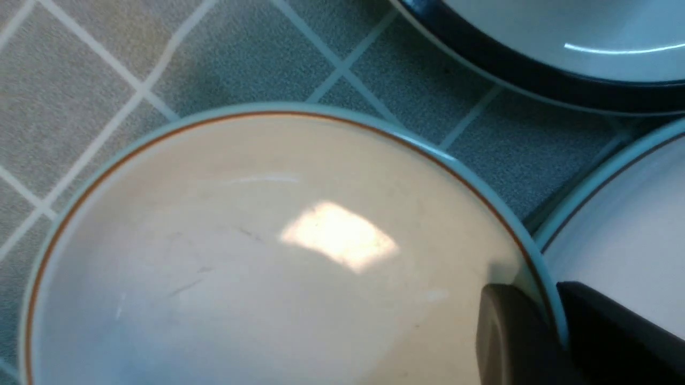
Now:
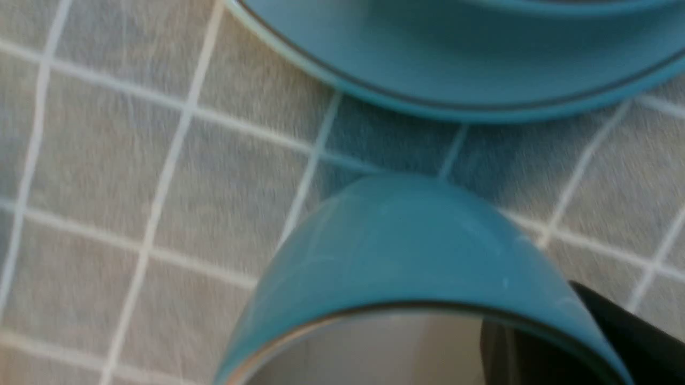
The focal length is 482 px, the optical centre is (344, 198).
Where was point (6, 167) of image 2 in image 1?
out of view
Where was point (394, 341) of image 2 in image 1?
out of view
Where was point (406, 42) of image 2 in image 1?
out of view
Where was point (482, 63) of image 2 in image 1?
out of view
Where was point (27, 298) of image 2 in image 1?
out of view
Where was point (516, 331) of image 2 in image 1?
on the gripper
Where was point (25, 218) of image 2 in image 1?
out of view
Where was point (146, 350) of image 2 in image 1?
out of view
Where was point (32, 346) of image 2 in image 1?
out of view
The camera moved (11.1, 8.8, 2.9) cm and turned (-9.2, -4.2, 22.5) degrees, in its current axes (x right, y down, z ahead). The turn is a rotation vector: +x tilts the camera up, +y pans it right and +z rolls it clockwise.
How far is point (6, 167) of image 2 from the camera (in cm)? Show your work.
Match in image 1: out of view, so can't triangulate
Depth ≈ 13.8 cm
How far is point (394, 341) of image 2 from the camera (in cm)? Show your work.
Match in image 1: out of view, so can't triangulate
Depth ≈ 14.4 cm
